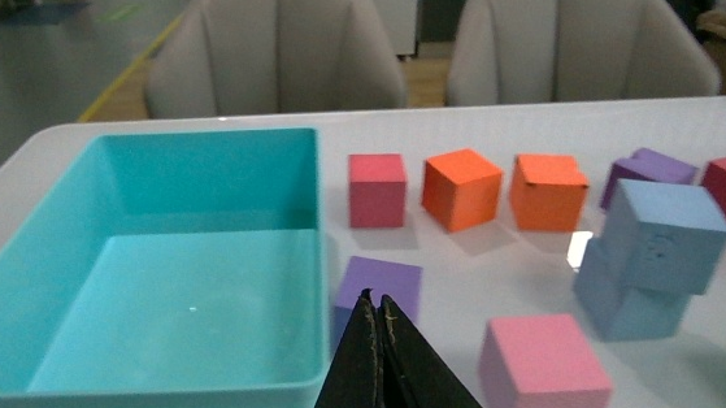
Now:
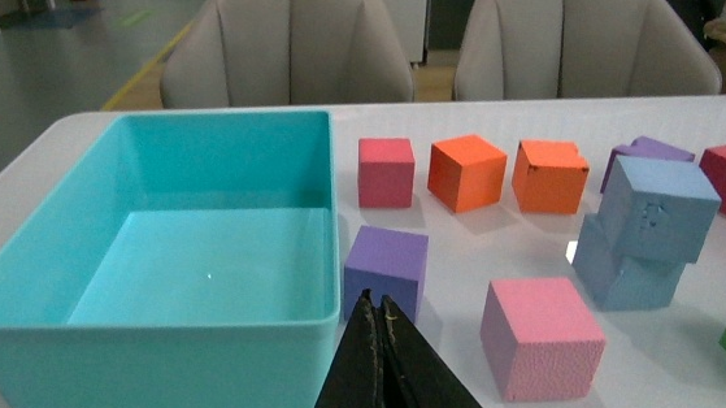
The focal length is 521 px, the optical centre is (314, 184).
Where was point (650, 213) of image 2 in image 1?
[656, 245]
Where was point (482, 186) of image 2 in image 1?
[477, 204]
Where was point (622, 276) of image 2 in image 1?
[626, 307]
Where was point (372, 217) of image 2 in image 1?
[363, 238]
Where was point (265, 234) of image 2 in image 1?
[252, 259]
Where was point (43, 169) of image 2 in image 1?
[20, 188]
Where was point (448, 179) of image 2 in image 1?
[442, 198]
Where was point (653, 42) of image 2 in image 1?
[650, 41]
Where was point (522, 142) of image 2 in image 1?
[519, 156]
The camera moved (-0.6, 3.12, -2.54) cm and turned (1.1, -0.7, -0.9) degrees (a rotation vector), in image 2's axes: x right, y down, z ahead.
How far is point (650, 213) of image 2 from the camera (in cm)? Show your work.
In image 1: (656, 245)
Lens distortion: small
Without the rotation = (656, 245) rotated by (-1.1, 0.7, 0.9) degrees = (665, 261)
Shift in y = 261 − 213 = 48 px
Pixels from centre = 261 − 184 = 77 px
Depth = (focal length × move down − pixels from centre × move ahead) / shift = (521 × 3.12 − 77 × (-2.54)) / 48 = (1625.52 − (-195.58)) / 48 = 1821.1 / 48 = 37.9 cm
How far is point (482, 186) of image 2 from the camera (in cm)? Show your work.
In image 1: (477, 204)
Lens distortion: small
Without the rotation = (477, 204) rotated by (-1.1, 0.7, 0.9) degrees = (484, 217)
Shift in y = 217 − 186 = 31 px
Pixels from centre = 217 − 184 = 33 px
Depth = (focal length × move down − pixels from centre × move ahead) / shift = (521 × 3.12 − 33 × (-2.54)) / 31 = (1625.52 − (-83.82)) / 31 = 1709.34 / 31 = 55.1 cm
